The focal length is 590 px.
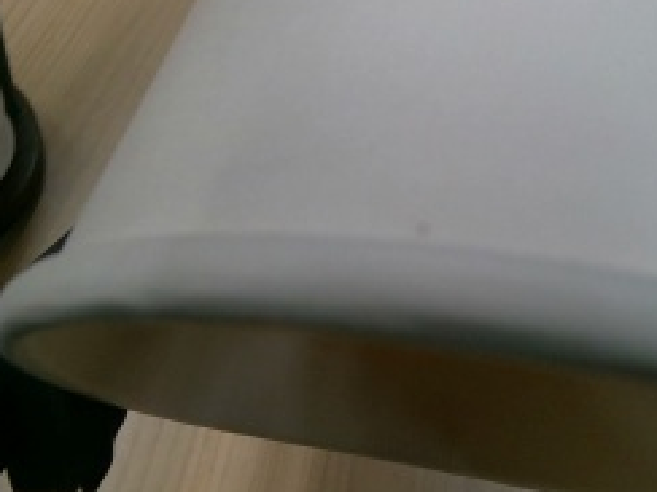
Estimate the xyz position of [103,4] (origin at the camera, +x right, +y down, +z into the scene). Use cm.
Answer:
(-11.3, -12.2, 29.1)

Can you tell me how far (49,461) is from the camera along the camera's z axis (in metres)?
0.067

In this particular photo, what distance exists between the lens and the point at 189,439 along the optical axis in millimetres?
195

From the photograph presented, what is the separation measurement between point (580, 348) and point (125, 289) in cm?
3.3

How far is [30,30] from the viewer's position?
0.894 feet

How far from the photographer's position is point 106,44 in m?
0.278

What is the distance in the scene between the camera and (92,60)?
0.271 meters

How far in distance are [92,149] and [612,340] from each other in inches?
9.62

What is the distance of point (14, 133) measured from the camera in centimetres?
22.7

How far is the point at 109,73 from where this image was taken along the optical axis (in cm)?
26.8

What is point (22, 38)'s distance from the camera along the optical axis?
26.9 cm

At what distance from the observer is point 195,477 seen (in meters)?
0.189

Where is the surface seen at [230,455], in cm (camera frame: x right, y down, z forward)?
(-3.2, 6.9, 19.5)

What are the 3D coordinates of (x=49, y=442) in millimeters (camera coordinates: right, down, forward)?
(-31, 22, 66)
